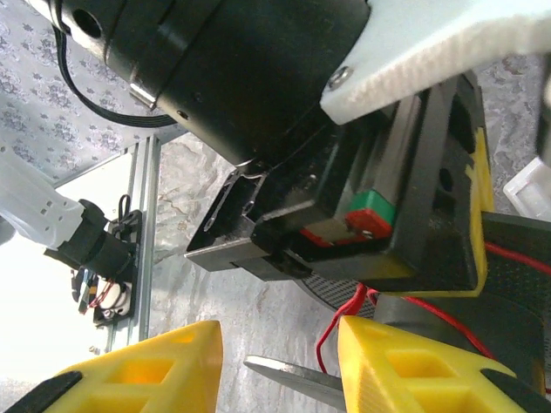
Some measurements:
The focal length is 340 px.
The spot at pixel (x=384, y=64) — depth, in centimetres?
5.5cm
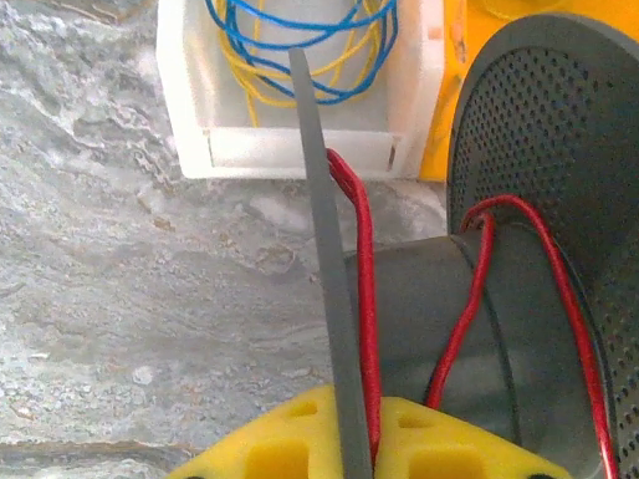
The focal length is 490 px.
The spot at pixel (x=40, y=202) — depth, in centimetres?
27.3cm
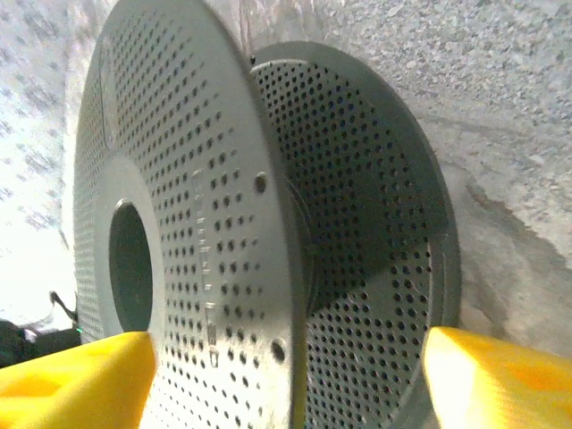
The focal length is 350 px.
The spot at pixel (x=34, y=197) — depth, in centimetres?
65.4cm
